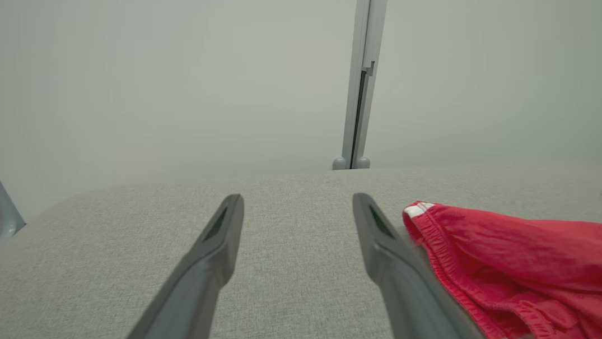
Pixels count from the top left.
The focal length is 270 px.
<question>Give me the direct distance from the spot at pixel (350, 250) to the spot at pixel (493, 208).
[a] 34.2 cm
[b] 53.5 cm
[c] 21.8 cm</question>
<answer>[c] 21.8 cm</answer>
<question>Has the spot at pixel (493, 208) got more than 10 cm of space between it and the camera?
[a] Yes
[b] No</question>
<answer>[a] Yes</answer>
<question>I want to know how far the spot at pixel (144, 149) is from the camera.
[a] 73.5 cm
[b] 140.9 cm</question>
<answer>[a] 73.5 cm</answer>
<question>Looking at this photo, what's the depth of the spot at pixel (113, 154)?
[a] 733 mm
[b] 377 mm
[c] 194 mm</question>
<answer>[a] 733 mm</answer>
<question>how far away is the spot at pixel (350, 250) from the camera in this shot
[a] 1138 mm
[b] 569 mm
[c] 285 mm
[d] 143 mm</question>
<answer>[c] 285 mm</answer>
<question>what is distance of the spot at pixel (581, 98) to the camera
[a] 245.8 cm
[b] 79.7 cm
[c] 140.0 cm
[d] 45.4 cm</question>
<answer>[b] 79.7 cm</answer>
